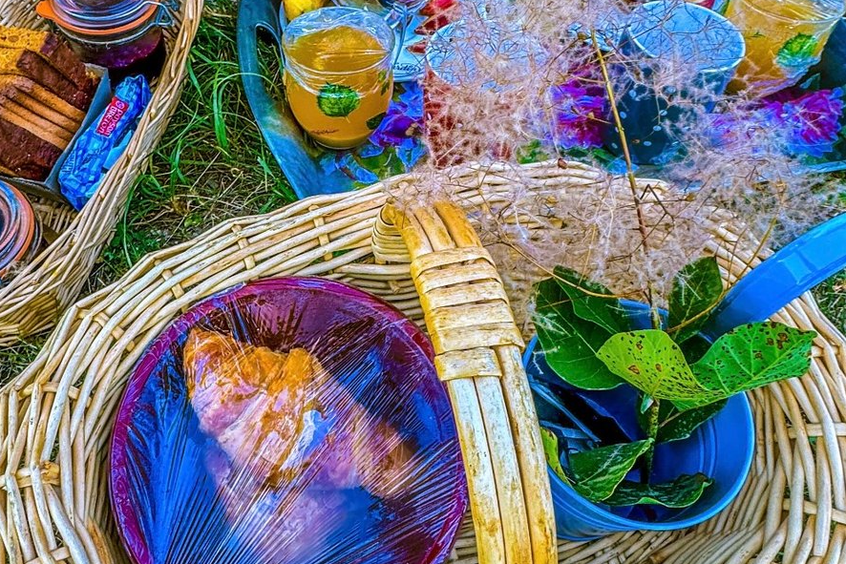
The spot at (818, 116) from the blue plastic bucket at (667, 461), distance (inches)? 18.8
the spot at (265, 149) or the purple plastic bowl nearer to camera purple plastic bowl
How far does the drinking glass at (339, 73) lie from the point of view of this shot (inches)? 29.0
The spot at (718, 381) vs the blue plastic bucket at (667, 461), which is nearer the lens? spot at (718, 381)
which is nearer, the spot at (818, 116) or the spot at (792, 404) spot at (792, 404)
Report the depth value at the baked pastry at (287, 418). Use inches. 21.5
